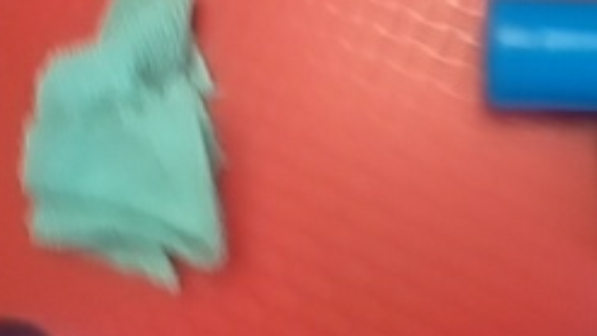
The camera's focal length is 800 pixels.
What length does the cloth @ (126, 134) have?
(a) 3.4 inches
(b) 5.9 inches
a

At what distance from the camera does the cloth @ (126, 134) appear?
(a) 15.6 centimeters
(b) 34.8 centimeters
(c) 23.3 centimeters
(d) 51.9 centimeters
c

